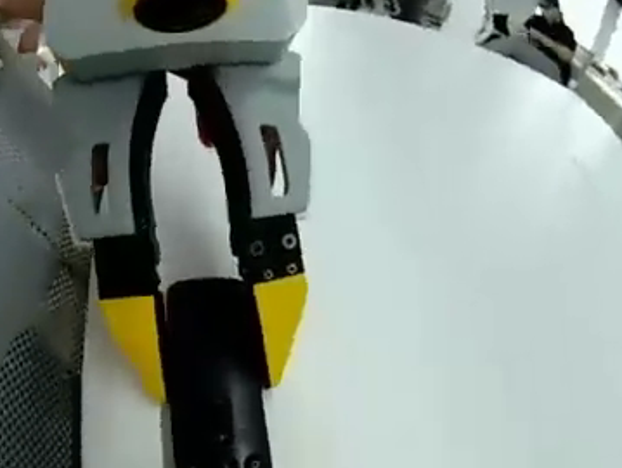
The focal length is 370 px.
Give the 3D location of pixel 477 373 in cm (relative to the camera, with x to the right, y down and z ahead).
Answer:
(9.3, 6.8, 17.3)

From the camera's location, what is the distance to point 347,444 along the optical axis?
13.7 centimetres

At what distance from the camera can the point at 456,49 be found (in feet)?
2.087

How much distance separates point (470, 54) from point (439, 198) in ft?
1.885

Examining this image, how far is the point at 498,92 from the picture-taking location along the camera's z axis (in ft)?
1.658

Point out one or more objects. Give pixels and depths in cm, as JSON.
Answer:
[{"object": "remote", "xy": [219, 404], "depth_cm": 12.5}]

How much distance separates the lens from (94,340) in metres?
0.142

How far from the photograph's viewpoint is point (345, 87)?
14.13 inches

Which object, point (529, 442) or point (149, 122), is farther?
point (529, 442)

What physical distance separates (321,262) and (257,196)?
76mm

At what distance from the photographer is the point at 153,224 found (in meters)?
0.139

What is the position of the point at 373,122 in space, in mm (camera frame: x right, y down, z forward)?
(59, -101, 318)

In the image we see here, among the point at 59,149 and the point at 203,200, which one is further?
the point at 203,200

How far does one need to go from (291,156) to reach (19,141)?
0.160 metres

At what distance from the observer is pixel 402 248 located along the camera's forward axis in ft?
0.717

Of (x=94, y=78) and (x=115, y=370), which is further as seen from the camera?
(x=115, y=370)

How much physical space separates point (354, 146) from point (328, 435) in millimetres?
212

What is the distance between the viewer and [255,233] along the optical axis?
0.134 meters
